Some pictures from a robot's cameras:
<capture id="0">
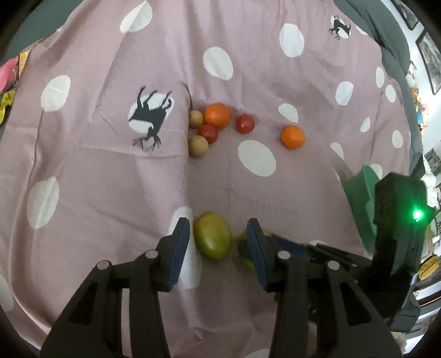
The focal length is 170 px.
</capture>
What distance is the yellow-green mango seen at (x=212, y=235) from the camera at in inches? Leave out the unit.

5.6

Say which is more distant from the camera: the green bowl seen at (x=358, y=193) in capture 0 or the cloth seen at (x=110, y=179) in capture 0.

green bowl

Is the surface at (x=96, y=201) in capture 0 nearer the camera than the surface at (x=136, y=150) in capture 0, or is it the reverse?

surface at (x=96, y=201) in capture 0

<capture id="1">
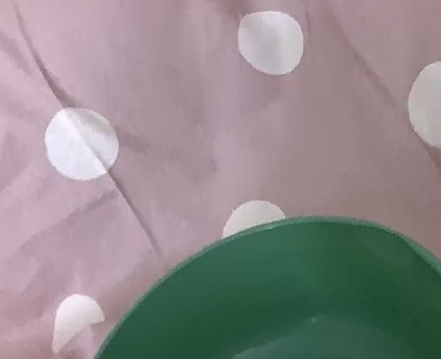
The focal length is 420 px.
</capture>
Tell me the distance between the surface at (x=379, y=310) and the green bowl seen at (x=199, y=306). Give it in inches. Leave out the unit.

4.1

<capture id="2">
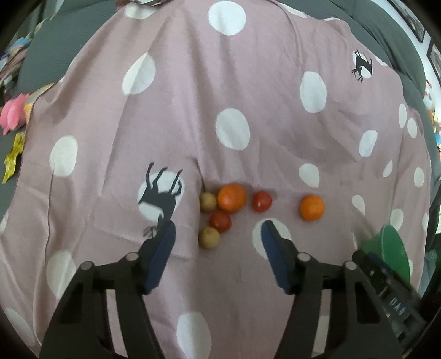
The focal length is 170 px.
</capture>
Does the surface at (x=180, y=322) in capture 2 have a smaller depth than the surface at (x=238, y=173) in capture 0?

yes

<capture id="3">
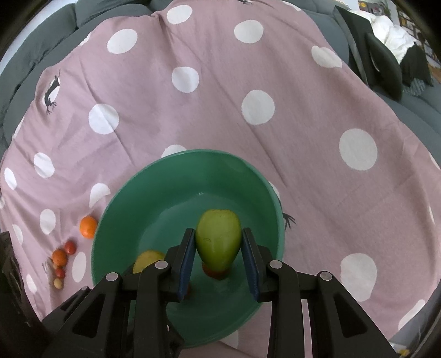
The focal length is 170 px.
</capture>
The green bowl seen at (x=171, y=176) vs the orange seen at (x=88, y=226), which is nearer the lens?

green bowl

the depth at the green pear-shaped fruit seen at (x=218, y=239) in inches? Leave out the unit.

4.1

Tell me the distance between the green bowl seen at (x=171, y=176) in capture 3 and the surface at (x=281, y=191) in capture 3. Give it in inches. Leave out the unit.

6.4

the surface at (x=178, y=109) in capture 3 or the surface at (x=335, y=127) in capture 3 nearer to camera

surface at (x=335, y=127) in capture 3

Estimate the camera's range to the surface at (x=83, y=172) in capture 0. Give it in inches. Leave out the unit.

5.8

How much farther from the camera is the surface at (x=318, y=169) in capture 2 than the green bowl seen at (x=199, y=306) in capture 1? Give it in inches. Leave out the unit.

3.6

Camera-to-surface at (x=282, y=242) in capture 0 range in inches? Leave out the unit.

6.3

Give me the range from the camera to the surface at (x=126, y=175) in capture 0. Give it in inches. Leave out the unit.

6.6

